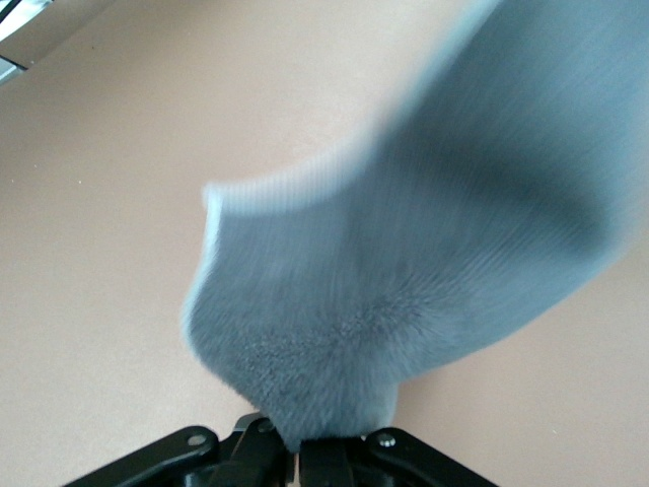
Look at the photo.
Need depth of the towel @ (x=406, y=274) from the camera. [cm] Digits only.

13.8

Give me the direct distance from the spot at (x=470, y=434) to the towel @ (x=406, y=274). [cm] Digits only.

25.6

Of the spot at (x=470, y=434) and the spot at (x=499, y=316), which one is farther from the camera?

spot at (x=470, y=434)

